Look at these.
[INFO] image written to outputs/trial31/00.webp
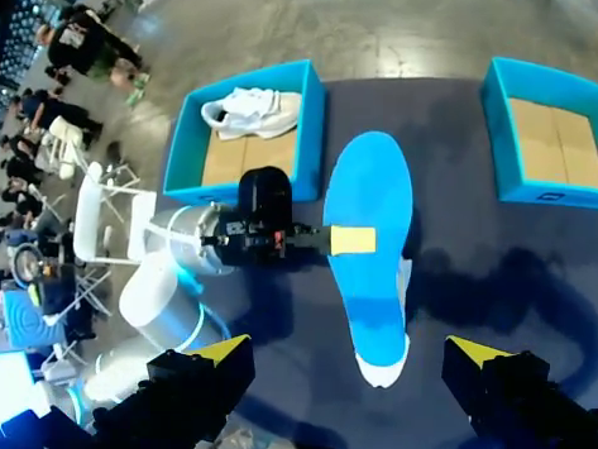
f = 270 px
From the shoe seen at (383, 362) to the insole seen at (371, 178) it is 205 mm.
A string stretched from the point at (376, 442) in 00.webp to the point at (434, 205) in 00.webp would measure 589 mm.
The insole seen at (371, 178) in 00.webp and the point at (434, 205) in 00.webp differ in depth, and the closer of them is the insole seen at (371, 178) in 00.webp.
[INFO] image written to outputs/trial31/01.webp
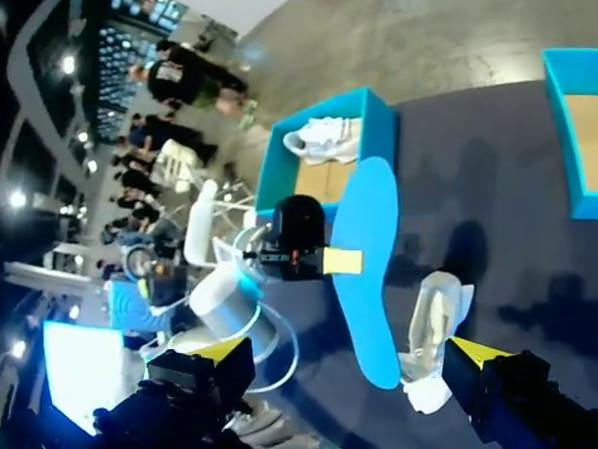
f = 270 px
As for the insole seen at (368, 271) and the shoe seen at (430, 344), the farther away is the shoe.
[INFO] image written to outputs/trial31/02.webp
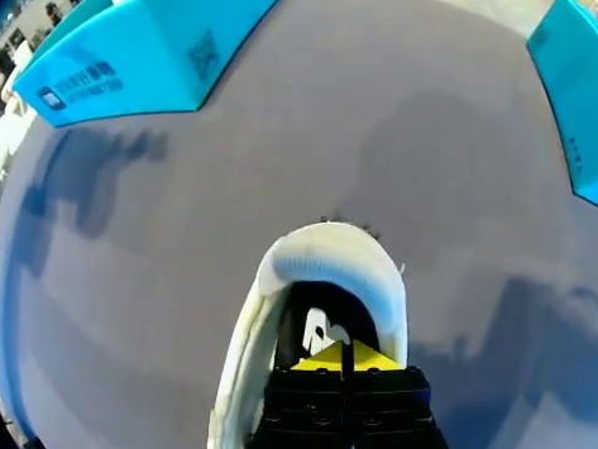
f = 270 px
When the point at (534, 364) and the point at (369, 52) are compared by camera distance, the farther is the point at (369, 52).
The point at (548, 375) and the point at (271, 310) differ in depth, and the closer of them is the point at (271, 310).
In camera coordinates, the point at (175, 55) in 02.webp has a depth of 172 mm.
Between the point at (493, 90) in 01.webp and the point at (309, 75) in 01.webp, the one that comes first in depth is the point at (493, 90) in 01.webp.
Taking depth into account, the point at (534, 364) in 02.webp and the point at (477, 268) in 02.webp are 113 mm apart.
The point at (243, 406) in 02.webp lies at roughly 94 mm from the camera.
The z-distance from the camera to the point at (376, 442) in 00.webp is 469 mm.
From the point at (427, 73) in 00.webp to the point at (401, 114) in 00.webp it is 1148 mm.
